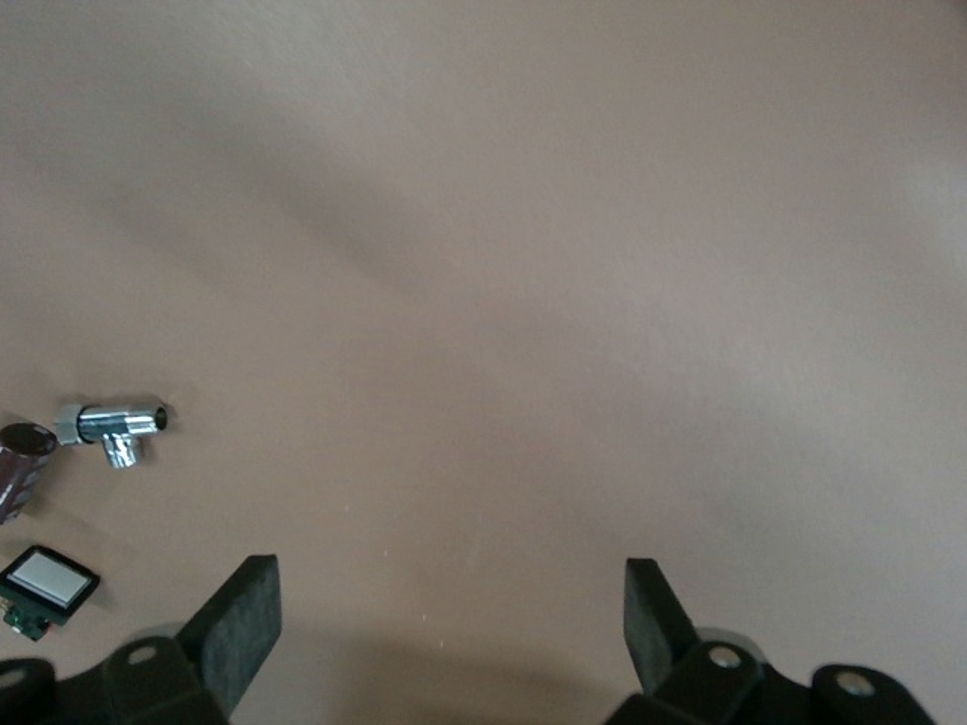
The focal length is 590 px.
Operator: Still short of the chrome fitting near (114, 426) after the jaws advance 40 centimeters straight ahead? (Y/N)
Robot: N
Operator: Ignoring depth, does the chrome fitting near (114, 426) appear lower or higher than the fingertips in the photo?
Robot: The chrome fitting near (114, 426) is higher in the photo.
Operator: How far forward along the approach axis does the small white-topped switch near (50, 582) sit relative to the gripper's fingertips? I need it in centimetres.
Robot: 20.8 centimeters more.
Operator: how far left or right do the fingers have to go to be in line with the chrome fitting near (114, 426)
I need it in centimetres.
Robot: Close to 21.4 centimeters left.
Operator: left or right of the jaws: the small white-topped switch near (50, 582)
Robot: Left, that's it.
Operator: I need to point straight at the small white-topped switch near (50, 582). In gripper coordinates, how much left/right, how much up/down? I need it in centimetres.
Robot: It's 27.7 centimeters left and 9.6 centimeters down.
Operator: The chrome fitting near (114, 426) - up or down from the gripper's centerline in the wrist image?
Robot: The answer is up.
